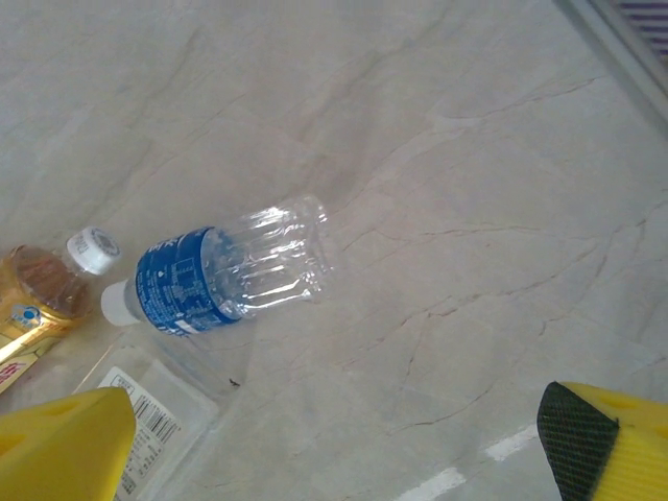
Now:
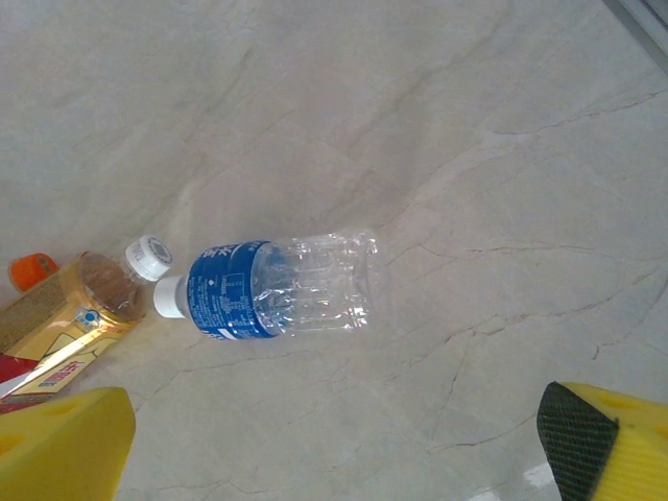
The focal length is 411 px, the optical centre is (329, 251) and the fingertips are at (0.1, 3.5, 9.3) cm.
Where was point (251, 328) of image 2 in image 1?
[209, 314]
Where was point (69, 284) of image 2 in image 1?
[3, 281]
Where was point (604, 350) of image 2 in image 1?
[551, 325]
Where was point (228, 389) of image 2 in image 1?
[186, 384]
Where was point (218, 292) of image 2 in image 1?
[169, 282]
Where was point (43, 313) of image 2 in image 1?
out of view
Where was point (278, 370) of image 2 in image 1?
[237, 359]
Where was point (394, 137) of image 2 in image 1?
[346, 122]
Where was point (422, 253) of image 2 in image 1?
[377, 237]
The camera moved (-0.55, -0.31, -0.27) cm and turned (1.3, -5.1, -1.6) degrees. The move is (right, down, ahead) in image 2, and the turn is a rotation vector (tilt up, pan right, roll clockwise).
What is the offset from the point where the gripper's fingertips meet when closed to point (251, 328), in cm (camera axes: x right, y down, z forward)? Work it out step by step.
Same point in image 1: (209, 314)
Lens distortion: small
With the camera's turn undone = (209, 314) rotated by (-1.3, 5.1, 1.6) degrees = (246, 319)
Parallax in y = 319 - 328 = -9 px, too small to triangulate
Depth by eye ~ 25.0 cm
Right of the camera = (x - centre x) * depth / focal length = (251 - 329) * 25.0 / 411 = -4.7 cm
Down from the camera = (y - centre y) * depth / focal length = (328 - 251) * 25.0 / 411 = 4.7 cm
Offset = (right, down, depth) - fingertips = (-4.7, 4.7, 25.0) - (0.1, 3.5, 9.3) = (-4.8, 1.2, 15.7) cm
Between the fingers? no
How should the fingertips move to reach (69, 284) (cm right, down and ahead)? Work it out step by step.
Same point in image 1: (3, 281)
Lens distortion: small
With the camera's turn undone = (3, 281) rotated by (-1.3, 5.1, 1.6) degrees = (58, 280)
Parallax in x = 58 - 69 = -11 px
Pixels from centre = 58 - 329 = -271 px
Depth = (focal length * move right - pixels from centre * move ahead) / parallax = (411 * (-0.55) - (-271) * (-0.27)) / (-11) = (-226.05 - 73.17) / (-11) = -299.22 / (-11) = 27.2 cm
Right of the camera ~ -17.4 cm
Down from the camera ~ 2.2 cm
Offset = (right, down, depth) - fingertips = (-17.4, 2.2, 27.2) - (0.1, 3.5, 9.3) = (-17.5, -1.3, 17.9) cm
Between the fingers? no
